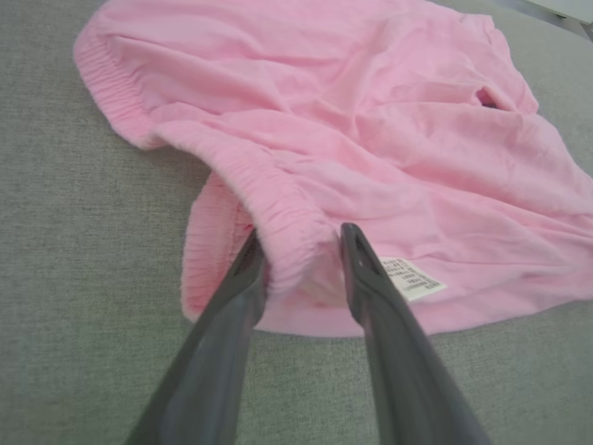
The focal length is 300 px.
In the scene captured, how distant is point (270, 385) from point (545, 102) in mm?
338

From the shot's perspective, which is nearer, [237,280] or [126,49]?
[237,280]

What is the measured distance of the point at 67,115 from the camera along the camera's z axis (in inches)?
5.61

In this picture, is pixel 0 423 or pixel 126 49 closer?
pixel 0 423

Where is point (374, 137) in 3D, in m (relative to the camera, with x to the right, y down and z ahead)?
(0.046, -0.050, 0.173)

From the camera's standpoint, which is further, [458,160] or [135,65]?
[458,160]

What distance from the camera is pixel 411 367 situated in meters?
0.06

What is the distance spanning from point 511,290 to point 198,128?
8.01 inches

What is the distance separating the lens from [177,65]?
5.54 inches

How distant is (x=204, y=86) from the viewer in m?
0.15

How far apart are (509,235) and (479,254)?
0.076 feet

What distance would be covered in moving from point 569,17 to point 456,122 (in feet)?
5.06

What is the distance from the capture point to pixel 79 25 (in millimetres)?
160

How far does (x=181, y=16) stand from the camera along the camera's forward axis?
0.15m

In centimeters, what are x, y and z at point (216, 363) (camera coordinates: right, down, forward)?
(-1.7, 3.0, 6.4)

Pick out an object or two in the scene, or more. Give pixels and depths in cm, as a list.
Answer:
- waistband (271, 185): 10.6 cm

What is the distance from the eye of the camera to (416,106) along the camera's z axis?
0.19 m

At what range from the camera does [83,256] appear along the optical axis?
12.8cm
